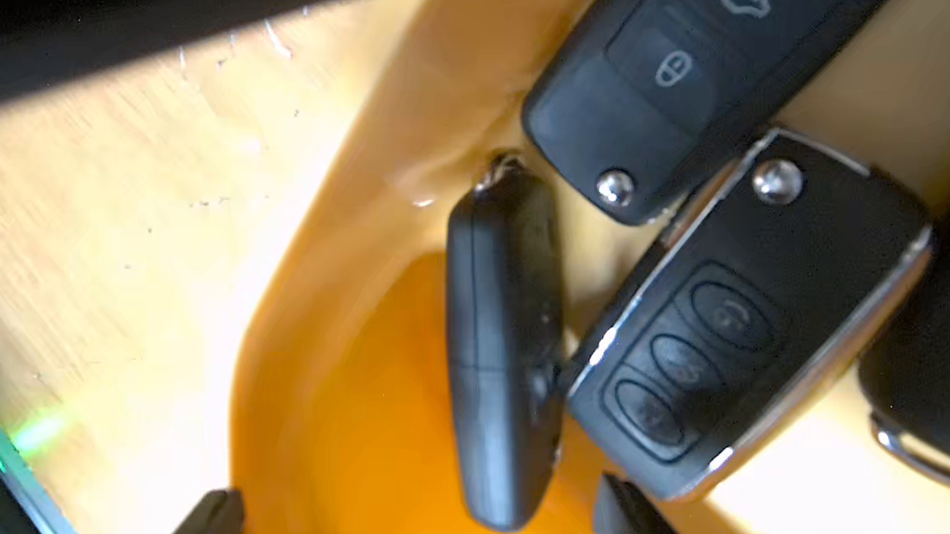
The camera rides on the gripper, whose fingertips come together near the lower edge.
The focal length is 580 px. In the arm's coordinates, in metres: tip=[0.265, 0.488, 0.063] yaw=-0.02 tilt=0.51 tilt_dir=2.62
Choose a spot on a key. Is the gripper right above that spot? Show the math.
Key: pixel (502, 339)
Spot straight below the gripper: (451, 447)
Gap right in the picture ~ 0.010 m
Gap up in the picture ~ 0.022 m
Picture right, in the arm's axes = (cos(yaw), sin(yaw)) = (cos(-0.02), sin(-0.02)) = (1.000, -0.020)
Picture up, in the arm's axes = (-sin(yaw), cos(yaw)) = (0.020, 1.000)
Move = gap right * picture right + gap up * picture up = 0.010 * (1.000, -0.020) + 0.022 * (0.020, 1.000) = (0.010, 0.022) m
Target = tip + move = (0.265, 0.488) + (0.010, 0.022) = (0.275, 0.510) m
Distance to move = sqrt(0.010**2 + 0.022**2) = 0.024 m
Lined up (within 0.02 m)? 0.024 >= 0.02, so no
